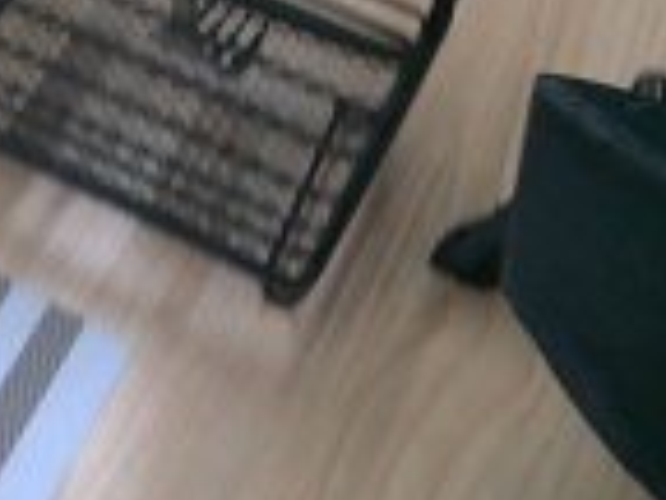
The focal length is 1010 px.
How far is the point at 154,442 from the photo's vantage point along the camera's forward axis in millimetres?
257

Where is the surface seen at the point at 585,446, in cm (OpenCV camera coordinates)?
(6.1, 4.9, 28.4)

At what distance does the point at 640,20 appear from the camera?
0.347 meters

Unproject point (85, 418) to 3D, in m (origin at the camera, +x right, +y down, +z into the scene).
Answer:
(-0.063, 0.044, 0.255)

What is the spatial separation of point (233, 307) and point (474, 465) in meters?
0.072

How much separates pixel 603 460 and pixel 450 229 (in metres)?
0.070

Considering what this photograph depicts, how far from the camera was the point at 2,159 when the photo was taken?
28.1 cm

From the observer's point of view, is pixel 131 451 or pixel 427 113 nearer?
pixel 131 451

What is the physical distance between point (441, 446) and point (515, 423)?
2.1 centimetres

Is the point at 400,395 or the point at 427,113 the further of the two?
the point at 427,113

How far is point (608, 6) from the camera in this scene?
1.141ft

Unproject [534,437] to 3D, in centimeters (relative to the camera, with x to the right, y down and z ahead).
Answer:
(4.9, 4.7, 28.1)

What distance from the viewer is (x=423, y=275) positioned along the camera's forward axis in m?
0.294

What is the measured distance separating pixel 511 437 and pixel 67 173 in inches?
5.22

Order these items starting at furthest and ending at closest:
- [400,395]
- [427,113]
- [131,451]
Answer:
[427,113]
[400,395]
[131,451]

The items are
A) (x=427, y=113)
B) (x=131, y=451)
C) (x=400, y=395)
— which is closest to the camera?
(x=131, y=451)

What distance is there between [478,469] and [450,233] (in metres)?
0.060

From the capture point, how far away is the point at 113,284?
272 millimetres

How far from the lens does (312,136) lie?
299 mm

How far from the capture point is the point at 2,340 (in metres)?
0.259

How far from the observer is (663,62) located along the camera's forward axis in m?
0.341

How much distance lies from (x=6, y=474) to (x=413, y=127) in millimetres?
155
